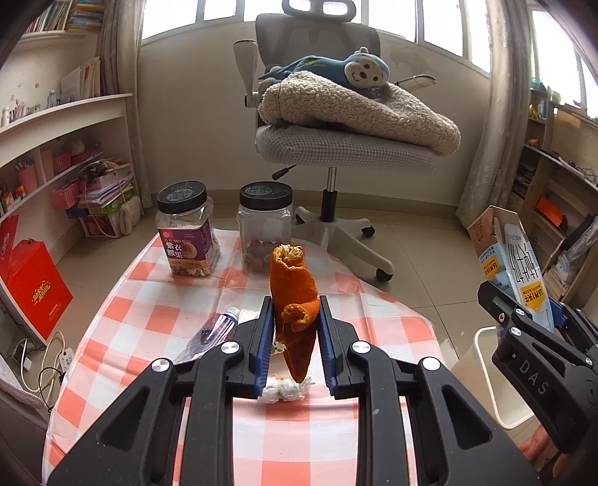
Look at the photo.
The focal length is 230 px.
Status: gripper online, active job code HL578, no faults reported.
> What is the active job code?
The active job code is HL578.
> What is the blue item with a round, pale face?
A soft toy
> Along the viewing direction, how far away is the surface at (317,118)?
434 millimeters
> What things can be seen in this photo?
There is a table with a checked cloth, two jars with black lids, an orange peel, a crumpled tissue, a clear plastic item, a bin, a carton, shelves and an office chair with a blanket and a soft toy.
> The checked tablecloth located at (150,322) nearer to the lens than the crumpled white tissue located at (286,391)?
No
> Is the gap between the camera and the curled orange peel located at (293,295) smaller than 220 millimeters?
Yes
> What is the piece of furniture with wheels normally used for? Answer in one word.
Sitting
